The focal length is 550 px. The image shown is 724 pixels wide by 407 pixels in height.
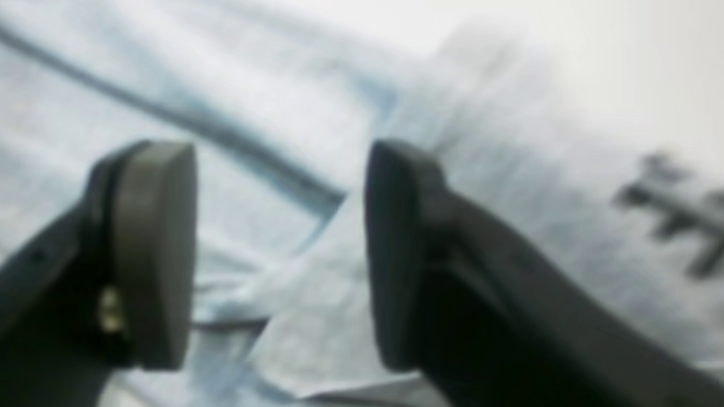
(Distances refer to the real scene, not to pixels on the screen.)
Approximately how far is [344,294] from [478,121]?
0.252 feet

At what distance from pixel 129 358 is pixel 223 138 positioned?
0.174 m

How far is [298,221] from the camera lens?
0.234 metres

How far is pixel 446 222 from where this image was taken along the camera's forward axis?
3.43 inches

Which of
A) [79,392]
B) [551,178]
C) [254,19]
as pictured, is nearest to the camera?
[79,392]

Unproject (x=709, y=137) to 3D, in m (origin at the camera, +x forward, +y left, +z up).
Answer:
(0.218, -0.123, 0.024)

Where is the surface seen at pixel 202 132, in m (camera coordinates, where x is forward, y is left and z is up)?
(0.256, 0.078, 0.034)

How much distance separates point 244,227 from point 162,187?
0.506 feet

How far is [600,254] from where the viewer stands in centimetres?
18.3

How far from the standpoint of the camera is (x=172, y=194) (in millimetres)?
92

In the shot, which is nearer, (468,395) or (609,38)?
(468,395)

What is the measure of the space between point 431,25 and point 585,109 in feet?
0.239

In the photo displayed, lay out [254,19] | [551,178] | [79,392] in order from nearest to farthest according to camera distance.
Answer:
[79,392] → [551,178] → [254,19]

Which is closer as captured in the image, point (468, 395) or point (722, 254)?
point (468, 395)

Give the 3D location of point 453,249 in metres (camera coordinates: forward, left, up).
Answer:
(0.087, -0.013, -0.007)

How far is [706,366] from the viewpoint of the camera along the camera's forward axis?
17.7cm

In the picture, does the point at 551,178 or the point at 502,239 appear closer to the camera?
the point at 502,239

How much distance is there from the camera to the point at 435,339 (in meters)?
0.091

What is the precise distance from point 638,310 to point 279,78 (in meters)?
0.167

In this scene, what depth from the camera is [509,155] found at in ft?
0.626

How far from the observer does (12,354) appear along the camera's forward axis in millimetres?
61

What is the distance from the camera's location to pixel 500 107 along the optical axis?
19.9 cm

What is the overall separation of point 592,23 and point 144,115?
0.675 ft
